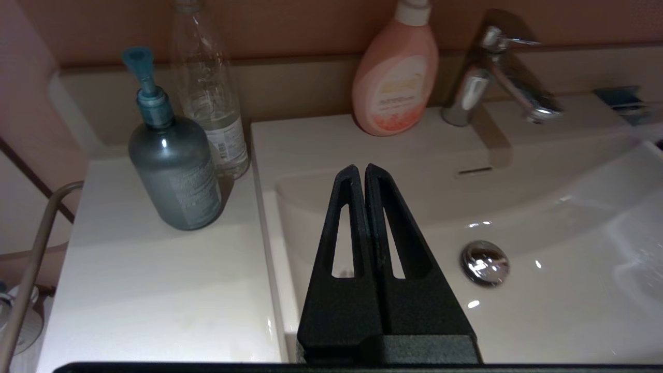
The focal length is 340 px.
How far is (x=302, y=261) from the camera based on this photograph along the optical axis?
393 mm

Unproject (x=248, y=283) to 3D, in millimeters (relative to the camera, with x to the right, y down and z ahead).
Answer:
(-92, 103, 379)

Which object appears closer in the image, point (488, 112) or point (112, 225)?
point (112, 225)

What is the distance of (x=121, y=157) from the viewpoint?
47.8 cm

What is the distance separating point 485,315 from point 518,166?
8.87 inches

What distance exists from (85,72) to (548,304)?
645mm

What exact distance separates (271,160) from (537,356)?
0.413 meters

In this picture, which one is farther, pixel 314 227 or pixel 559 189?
pixel 559 189

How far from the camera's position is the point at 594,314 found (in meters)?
0.446

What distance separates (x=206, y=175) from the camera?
36.2cm

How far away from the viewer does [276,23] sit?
0.385m

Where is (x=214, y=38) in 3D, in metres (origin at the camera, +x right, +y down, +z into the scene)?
(-0.118, -0.157, 0.340)

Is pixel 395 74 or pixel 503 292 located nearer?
pixel 395 74

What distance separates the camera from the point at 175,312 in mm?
350

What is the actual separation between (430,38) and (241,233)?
1.054 ft

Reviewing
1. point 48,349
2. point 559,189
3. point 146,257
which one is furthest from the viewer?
point 559,189

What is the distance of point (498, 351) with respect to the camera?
41.2 cm

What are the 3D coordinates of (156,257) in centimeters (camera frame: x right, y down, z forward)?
(-20.1, 7.6, 38.7)

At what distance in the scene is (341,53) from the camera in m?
0.436

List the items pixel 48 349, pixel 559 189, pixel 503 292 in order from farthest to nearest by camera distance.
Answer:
1. pixel 559 189
2. pixel 503 292
3. pixel 48 349

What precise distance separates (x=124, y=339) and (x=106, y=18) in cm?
32.3

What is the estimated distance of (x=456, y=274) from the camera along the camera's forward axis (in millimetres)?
478

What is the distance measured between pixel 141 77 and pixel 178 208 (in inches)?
6.08
